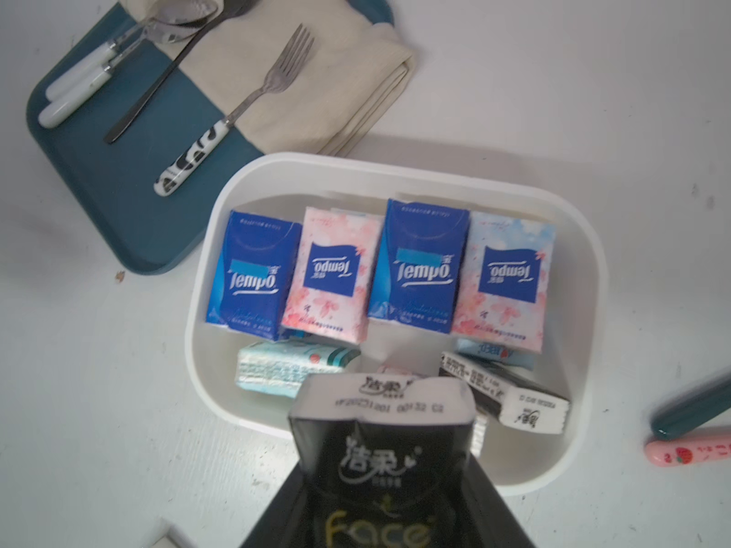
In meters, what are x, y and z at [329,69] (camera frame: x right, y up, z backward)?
(-0.030, 0.159, -0.260)

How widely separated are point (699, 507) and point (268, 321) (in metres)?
0.324

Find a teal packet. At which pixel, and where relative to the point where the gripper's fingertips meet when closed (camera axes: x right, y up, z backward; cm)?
(284, 370), offset (-5.6, -0.6, -10.6)

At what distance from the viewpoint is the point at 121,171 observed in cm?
28.4

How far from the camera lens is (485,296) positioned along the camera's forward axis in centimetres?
18.8

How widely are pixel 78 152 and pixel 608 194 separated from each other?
0.474 meters

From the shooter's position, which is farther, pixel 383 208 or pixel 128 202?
pixel 128 202

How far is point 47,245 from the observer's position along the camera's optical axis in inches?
11.29

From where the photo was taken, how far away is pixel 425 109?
0.883ft

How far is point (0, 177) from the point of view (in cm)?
30.3

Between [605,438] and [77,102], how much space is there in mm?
530

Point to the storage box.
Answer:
[379,163]

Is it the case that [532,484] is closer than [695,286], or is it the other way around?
[532,484]

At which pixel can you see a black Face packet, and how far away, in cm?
(379,451), 6.3 cm

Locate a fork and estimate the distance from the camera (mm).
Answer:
[237,108], 267 mm

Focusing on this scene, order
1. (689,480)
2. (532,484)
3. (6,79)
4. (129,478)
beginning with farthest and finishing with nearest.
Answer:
(6,79), (129,478), (689,480), (532,484)

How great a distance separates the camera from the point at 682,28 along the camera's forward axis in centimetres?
25.6

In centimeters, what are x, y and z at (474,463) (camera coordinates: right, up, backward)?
(2.8, -4.5, -7.7)

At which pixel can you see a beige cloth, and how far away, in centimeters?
[322,86], 25.6 centimeters

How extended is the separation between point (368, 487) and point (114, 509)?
31.8cm

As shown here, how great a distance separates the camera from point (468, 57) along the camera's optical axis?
10.72 inches

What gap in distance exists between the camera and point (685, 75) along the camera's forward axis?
0.253 metres
